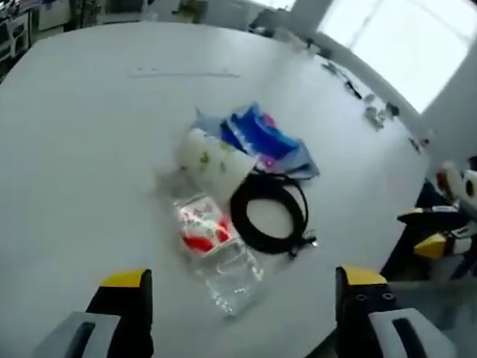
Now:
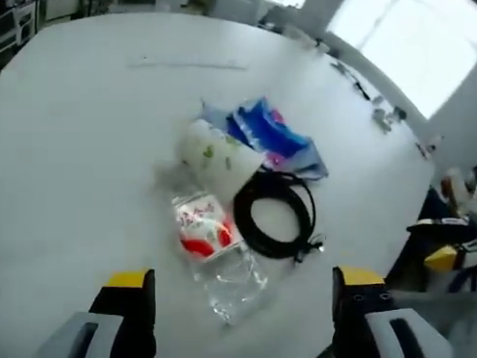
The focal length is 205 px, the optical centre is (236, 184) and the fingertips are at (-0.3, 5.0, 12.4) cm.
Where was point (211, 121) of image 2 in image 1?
[205, 129]
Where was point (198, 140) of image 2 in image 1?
[195, 147]
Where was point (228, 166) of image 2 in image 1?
[223, 169]
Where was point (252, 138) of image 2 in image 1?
[245, 142]
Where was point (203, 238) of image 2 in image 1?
[203, 235]
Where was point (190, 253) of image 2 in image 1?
[191, 249]
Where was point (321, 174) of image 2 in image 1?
[312, 174]
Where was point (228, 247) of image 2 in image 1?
[226, 243]
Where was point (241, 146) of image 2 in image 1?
[235, 151]
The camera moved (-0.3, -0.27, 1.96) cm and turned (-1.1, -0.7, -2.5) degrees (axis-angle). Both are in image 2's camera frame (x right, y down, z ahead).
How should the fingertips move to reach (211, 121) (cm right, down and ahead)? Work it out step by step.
In image 1: (205, 129)
Lens distortion: small
With the camera's turn undone = (205, 129) rotated by (1.1, 0.7, 2.5) degrees = (210, 124)
Shift in y = 124 - 121 = 3 px, too small to triangulate
Depth ≈ 28.9 cm
Right of the camera ≈ -3.7 cm
Down from the camera ≈ -9.2 cm
From the fingertips = (right, down, depth) - fingertips = (-3.7, -9.2, 28.9) - (-0.3, 5.0, 12.4) = (-3.4, -14.2, 16.5) cm
Would the fingertips close on that exact spot? no
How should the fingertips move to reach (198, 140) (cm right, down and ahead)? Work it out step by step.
In image 1: (195, 147)
Lens distortion: small
With the camera's turn undone = (195, 147) rotated by (1.1, 0.7, 2.5) degrees = (199, 141)
Shift in x = 199 - 198 = 1 px, too small to triangulate
Depth ≈ 20.1 cm
Right of the camera ≈ -3.8 cm
Down from the camera ≈ -4.5 cm
From the fingertips = (right, down, depth) - fingertips = (-3.8, -4.5, 20.1) - (-0.3, 5.0, 12.4) = (-3.5, -9.5, 7.7) cm
Would the fingertips close on that exact spot? no
